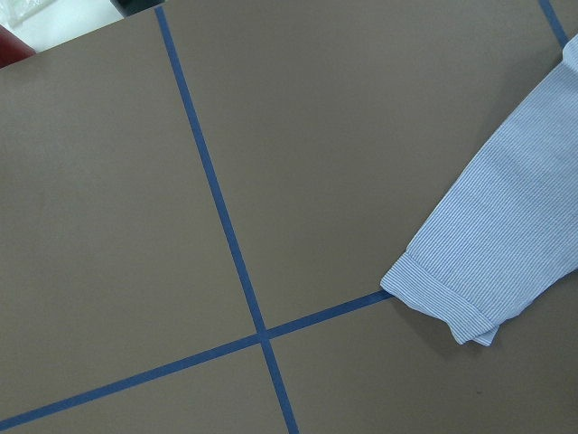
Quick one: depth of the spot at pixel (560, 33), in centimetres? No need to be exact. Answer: Approximately 44 cm.
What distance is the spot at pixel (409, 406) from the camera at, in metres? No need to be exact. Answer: Depth: 0.41 m.
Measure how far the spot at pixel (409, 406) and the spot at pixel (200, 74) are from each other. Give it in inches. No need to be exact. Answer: It's about 16 in.
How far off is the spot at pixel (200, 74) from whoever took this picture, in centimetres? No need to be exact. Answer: I'd say 48 cm.
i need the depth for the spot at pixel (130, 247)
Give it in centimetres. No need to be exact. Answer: That's 46 cm.
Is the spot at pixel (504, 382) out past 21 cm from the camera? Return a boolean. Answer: True
